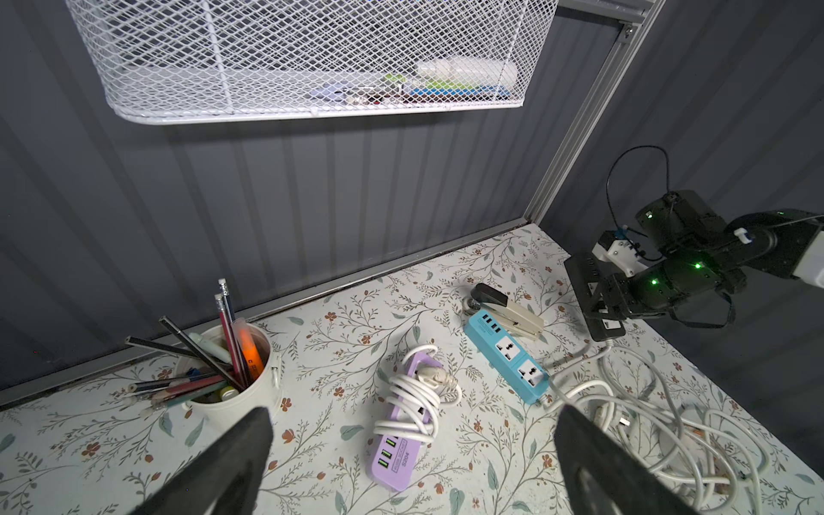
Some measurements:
Query: Would a hand coming straight in from the left edge of the frame pass the pencil cup near [262, 394]'s horizontal position before reaching the purple power strip near [390, 469]'s?
Result: yes
Query: If a card slides sideways across the lens and the pencil cup near [262, 394] is still visible after the purple power strip near [390, 469] is hidden, which side did the card come from, left or right?
Result: right
